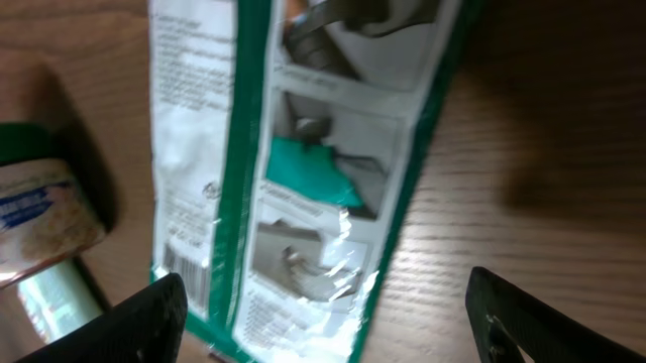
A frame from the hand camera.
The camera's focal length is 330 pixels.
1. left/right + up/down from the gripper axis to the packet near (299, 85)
Left: 0.8 cm, then up: 5.2 cm.
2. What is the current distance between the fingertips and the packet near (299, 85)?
About 7.9 cm.
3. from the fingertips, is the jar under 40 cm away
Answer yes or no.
Yes.
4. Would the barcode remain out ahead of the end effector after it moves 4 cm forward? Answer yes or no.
Yes.
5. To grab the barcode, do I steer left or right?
Left.
